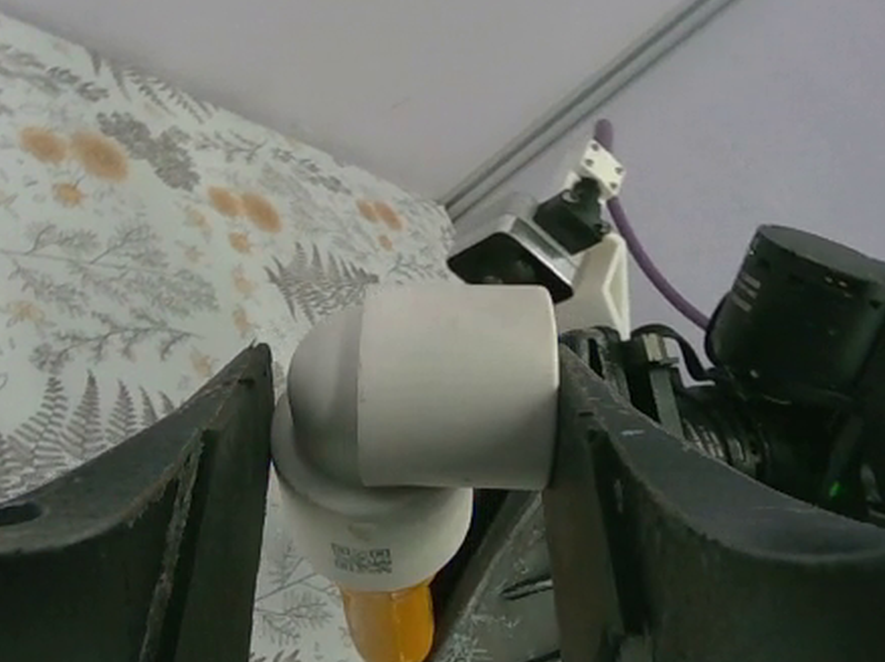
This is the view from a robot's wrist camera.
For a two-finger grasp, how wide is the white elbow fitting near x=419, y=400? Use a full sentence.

A grasp on the white elbow fitting near x=419, y=400 requires a jaw opening of about 4.7 cm.

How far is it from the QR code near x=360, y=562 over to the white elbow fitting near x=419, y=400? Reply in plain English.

Straight-line distance, the QR code near x=360, y=562 to the white elbow fitting near x=419, y=400: 3.9 cm.

